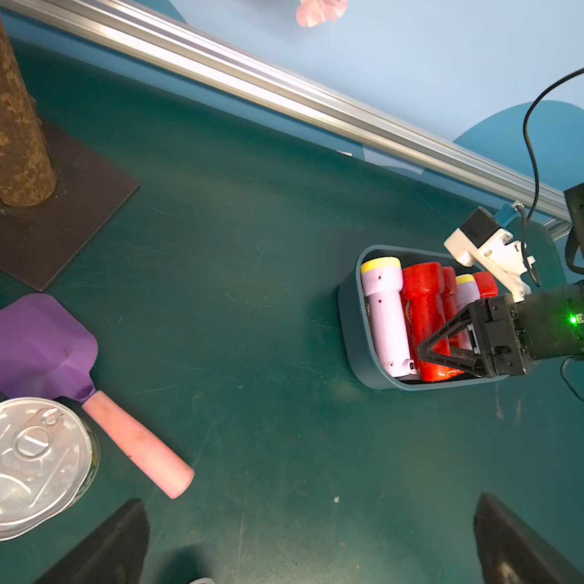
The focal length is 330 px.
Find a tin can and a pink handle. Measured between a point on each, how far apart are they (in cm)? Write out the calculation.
Tin can: at (12, 469), depth: about 19.8 cm
Pink handle: at (149, 453), depth: about 25.9 cm
Gap across the image: about 5.6 cm
Depth gap = 25.9 - 19.8 = 6.1 cm
Total distance = sqrt(gap across the image^2 + depth gap^2) = sqrt(5.6^2 + 6.1^2) = 8.3 cm
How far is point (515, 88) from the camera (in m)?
0.470
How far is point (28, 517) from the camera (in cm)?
19.4
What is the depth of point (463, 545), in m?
0.391
